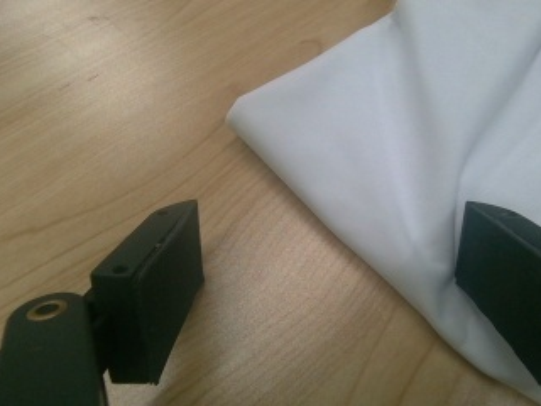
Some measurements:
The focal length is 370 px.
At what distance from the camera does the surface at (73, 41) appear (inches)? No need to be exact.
6 inches, roughly.
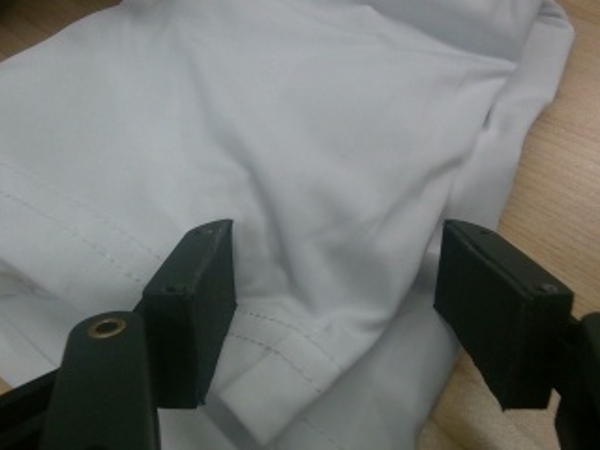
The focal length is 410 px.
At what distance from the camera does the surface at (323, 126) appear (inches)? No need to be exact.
5 inches, roughly.
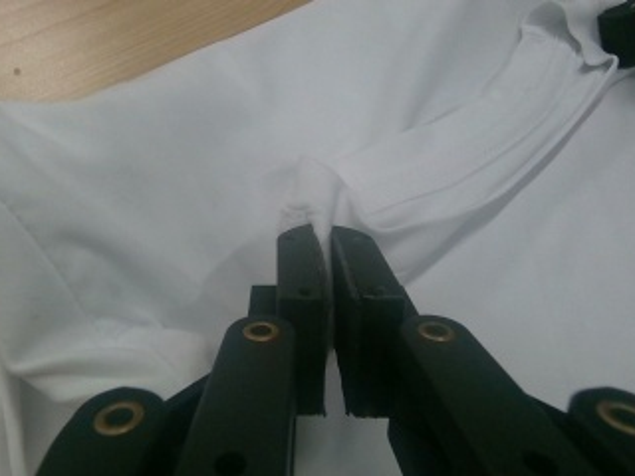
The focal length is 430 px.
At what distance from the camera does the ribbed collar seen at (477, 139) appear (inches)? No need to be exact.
5 inches, roughly.
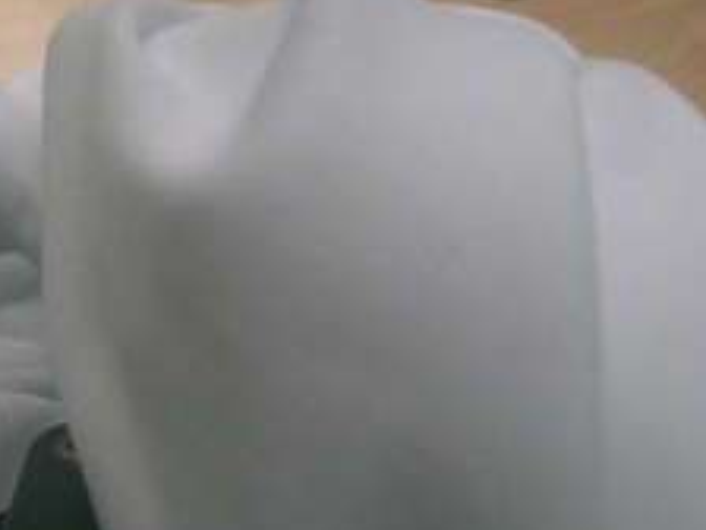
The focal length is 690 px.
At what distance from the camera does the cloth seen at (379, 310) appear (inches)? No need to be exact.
2 inches, roughly.
